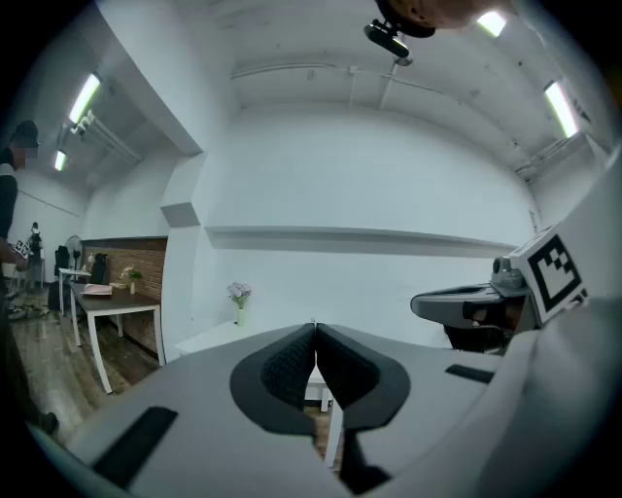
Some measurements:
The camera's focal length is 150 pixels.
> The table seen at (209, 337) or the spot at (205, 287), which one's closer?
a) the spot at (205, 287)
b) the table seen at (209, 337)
b
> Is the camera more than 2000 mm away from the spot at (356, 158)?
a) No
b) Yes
a
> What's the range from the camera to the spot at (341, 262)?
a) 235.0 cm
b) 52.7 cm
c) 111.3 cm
c
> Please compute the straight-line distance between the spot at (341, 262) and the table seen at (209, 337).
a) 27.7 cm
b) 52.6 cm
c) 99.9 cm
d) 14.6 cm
c
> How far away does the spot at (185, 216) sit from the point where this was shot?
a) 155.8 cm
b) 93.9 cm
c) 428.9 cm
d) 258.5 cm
b
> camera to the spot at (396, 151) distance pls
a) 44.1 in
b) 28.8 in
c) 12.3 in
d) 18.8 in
a
